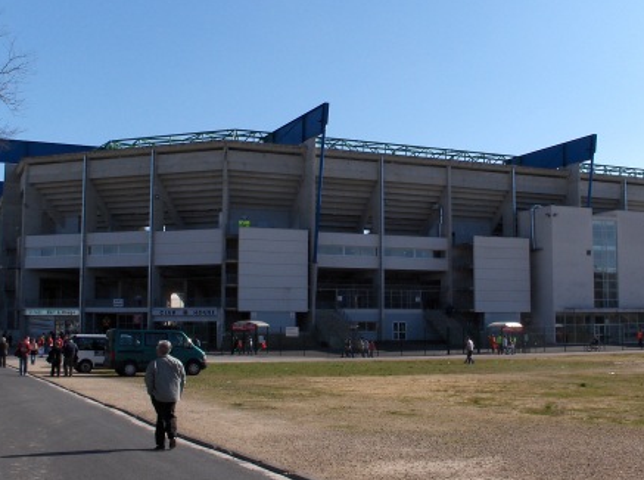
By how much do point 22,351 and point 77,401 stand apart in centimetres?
1515

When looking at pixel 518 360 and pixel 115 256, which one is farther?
pixel 115 256

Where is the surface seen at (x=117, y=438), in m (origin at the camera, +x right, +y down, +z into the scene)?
(-3.65, 3.54, 14.46)

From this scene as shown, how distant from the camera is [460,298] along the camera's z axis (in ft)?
244

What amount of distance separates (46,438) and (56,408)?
6.02m

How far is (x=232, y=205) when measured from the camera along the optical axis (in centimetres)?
7148

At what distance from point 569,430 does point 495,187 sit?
2454 inches

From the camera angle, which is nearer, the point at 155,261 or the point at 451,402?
the point at 451,402

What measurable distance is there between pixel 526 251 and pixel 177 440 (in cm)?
6177

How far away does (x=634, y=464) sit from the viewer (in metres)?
10.9

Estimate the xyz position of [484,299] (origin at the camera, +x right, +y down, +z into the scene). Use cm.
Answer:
(1446, 532, 7086)

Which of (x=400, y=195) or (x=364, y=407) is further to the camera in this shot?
(x=400, y=195)

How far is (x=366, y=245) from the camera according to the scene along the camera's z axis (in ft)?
229

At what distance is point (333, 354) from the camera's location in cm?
5952

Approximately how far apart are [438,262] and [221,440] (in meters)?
59.7

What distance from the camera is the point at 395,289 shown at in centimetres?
7289

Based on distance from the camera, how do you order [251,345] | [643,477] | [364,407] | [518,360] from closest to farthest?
[643,477] → [364,407] → [518,360] → [251,345]

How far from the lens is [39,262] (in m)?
70.9

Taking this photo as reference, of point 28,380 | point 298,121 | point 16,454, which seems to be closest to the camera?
point 16,454

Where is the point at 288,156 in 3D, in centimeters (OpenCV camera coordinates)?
(-290, -718, 6952)

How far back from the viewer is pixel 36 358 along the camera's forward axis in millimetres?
54405

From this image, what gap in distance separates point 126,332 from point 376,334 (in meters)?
35.7

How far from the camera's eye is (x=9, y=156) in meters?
77.6
